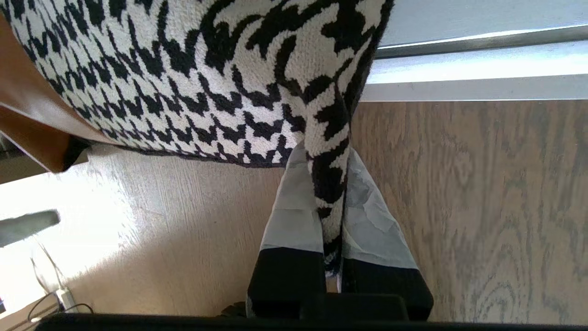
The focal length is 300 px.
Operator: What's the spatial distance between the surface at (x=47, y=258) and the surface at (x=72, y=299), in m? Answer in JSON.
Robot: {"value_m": 0.22}
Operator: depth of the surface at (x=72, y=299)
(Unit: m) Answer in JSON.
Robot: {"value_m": 1.27}
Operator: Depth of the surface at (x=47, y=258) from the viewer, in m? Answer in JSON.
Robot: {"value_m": 1.31}
